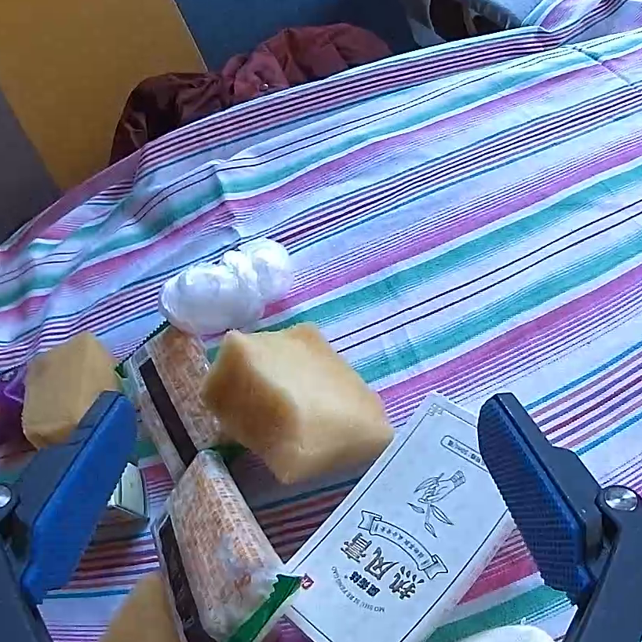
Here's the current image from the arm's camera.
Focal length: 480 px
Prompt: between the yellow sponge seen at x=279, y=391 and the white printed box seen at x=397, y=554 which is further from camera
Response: the yellow sponge

